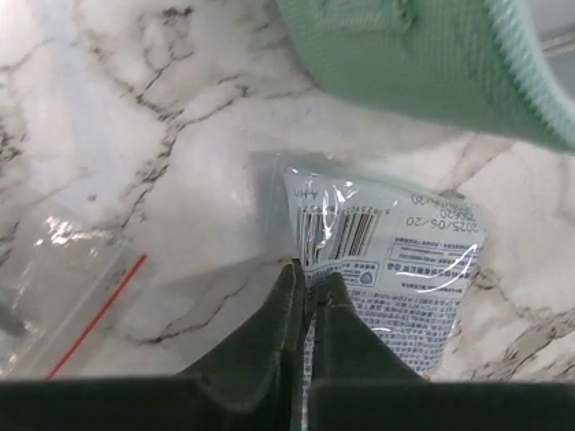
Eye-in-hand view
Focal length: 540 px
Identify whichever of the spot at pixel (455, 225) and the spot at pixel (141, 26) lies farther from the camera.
the spot at pixel (455, 225)
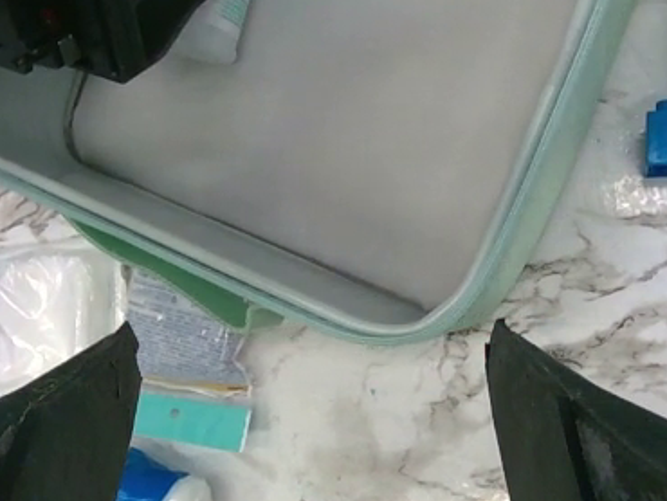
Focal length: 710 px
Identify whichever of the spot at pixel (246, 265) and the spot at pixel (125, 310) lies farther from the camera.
the spot at pixel (125, 310)
